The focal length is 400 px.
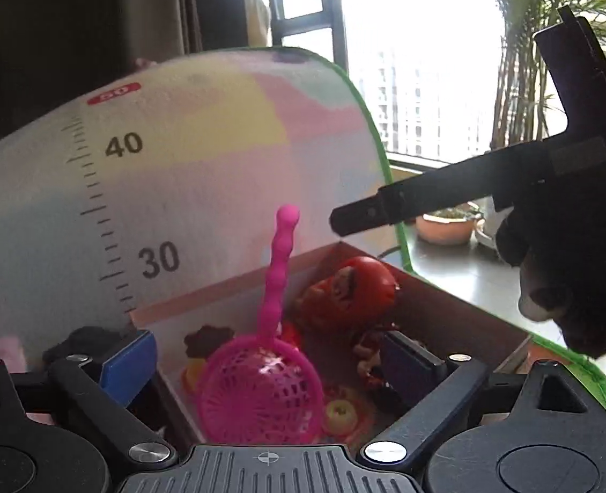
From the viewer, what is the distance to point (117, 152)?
0.952 feet

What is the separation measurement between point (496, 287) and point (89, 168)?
148.2 cm

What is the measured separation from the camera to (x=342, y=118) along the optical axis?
0.397m

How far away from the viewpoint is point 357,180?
0.399 metres

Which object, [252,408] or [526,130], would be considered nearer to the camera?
[252,408]

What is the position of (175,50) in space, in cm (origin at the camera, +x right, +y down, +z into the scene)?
(-19.4, -30.7, 55.3)

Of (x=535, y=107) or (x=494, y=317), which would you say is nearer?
(x=494, y=317)

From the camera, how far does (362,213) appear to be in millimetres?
232

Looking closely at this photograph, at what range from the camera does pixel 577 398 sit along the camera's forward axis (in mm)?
72

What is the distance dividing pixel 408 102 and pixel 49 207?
2.356 metres

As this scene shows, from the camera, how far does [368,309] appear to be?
28.7 centimetres

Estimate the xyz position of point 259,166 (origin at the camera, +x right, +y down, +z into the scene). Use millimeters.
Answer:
(-37, -70, 343)

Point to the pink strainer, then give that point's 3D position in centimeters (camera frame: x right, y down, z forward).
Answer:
(260, 394), at (-2.3, 8.5, 21.9)

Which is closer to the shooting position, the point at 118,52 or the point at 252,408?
the point at 252,408

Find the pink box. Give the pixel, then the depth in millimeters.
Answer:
(453, 314), 267 millimeters

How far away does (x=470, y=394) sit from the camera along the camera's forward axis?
0.079 metres

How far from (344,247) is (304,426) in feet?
0.577

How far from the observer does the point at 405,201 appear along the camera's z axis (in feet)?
0.639

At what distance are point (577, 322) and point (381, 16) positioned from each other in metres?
2.497
